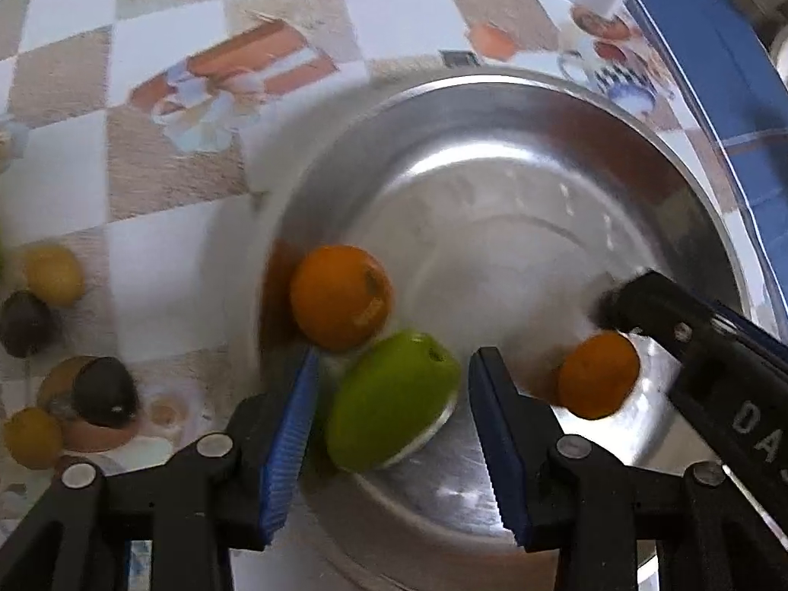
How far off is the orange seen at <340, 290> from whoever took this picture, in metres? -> roughly 0.153 m
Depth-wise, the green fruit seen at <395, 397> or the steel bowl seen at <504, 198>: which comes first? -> the green fruit
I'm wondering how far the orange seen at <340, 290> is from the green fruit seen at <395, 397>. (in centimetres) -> roughly 3.9 cm
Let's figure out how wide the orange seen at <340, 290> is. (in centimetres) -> roughly 3.5 cm
